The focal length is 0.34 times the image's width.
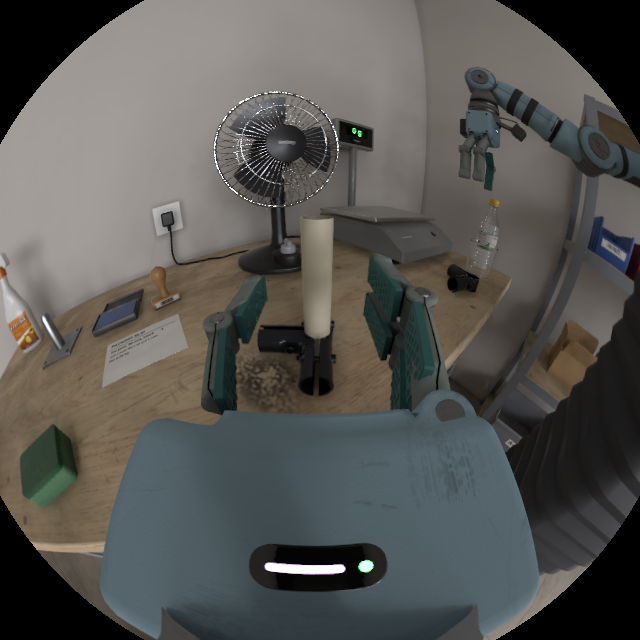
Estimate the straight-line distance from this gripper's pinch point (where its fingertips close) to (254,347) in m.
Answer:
0.160

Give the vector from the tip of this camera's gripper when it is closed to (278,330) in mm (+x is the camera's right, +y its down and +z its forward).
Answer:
(-43, 24, 107)

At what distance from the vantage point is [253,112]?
276mm

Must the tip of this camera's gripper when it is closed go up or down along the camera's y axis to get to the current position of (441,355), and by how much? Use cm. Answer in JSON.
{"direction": "down", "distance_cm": 2.4}

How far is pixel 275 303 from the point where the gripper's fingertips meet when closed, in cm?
22.7

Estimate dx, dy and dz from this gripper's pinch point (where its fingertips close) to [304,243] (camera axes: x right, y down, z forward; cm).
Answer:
(-1.1, -5.1, 4.6)

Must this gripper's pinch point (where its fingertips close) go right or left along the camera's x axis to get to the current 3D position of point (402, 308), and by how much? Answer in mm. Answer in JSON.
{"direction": "right", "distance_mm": 40}

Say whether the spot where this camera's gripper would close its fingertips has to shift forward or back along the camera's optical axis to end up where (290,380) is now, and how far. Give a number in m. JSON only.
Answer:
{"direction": "forward", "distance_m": 0.090}

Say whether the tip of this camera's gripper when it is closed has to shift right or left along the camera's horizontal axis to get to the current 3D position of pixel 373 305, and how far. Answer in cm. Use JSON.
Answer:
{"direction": "right", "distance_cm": 3.5}

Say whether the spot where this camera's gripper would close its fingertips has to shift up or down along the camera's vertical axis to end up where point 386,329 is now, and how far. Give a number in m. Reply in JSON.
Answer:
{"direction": "down", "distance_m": 0.018}

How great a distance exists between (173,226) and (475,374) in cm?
166.1

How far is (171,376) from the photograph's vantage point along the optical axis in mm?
214

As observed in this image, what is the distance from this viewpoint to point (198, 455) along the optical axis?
0.030m

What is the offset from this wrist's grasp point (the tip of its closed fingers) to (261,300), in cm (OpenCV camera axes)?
(-3.3, 0.1, 0.0)

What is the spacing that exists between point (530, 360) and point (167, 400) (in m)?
0.971

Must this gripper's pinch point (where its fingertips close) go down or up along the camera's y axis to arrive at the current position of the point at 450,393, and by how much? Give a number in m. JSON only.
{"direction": "down", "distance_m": 0.031}

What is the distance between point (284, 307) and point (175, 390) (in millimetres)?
199

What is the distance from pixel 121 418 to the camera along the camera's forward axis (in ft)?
0.507

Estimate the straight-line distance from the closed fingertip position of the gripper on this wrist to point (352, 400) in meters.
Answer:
0.119

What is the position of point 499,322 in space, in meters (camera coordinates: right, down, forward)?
(0.978, 0.014, 0.920)
